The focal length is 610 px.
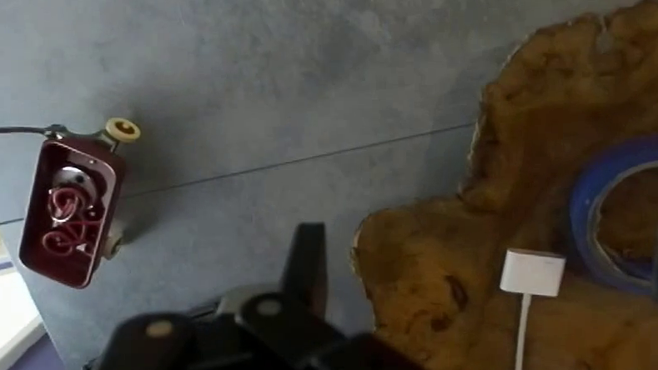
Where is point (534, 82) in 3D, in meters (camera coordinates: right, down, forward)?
(0.108, -0.054, 0.315)

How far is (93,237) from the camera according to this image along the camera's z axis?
432 mm

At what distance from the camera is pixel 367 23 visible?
362 mm

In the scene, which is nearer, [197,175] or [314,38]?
[314,38]

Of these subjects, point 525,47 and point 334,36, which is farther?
point 334,36

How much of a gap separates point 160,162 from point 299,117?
10.8cm

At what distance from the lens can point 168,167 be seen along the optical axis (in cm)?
43.6

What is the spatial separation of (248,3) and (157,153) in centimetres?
12.5

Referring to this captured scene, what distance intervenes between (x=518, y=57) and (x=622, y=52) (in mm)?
52

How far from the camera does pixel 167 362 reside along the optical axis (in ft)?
0.332

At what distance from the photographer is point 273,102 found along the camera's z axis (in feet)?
1.324

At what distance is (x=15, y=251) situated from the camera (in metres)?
0.482

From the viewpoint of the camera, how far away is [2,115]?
444 millimetres

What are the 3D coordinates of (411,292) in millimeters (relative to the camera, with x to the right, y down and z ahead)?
(52, 67, 382)

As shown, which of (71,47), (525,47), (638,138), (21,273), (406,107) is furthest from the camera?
(21,273)

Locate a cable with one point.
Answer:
[532, 273]

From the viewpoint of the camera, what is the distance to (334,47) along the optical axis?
0.378 m

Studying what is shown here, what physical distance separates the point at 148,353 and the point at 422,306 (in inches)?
11.74
